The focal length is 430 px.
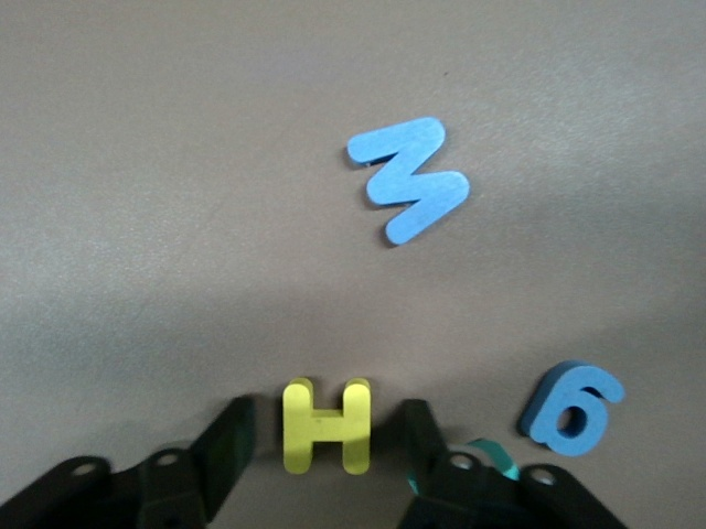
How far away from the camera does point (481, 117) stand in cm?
14.6

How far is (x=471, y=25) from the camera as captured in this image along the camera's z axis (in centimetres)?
14.4

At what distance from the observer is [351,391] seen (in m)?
0.143

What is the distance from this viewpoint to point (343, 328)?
5.89 inches

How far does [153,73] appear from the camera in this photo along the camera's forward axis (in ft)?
0.474

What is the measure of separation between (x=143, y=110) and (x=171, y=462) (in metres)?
0.113

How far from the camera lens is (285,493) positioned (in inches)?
6.01

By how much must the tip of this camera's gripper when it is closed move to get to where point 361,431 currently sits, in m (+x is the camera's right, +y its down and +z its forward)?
(0.012, -0.007, -0.020)

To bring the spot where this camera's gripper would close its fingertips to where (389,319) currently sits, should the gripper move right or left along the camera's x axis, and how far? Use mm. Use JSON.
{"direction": "right", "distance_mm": 22}

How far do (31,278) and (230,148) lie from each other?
83 mm

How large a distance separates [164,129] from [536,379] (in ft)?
0.513

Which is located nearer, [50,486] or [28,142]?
[50,486]

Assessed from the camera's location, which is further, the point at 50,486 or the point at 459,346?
the point at 459,346

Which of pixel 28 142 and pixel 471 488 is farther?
pixel 28 142

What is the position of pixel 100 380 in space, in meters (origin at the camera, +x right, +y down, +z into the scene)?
(-0.091, 0.040, 0.150)

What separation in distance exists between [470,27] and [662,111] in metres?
0.072

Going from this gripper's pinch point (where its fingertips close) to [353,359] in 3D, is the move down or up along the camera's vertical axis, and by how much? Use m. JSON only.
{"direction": "up", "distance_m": 0.030}

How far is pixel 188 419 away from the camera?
0.151 m

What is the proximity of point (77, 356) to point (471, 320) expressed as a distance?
139 mm

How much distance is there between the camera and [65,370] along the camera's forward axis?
15.0 cm

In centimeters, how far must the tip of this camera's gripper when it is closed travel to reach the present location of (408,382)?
3.9

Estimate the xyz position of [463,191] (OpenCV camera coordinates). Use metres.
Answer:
(0.035, -0.026, 0.140)

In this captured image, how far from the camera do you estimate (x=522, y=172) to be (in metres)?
0.147

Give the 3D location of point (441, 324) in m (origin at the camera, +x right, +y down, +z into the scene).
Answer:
(0.030, 0.019, 0.150)

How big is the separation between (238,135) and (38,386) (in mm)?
114
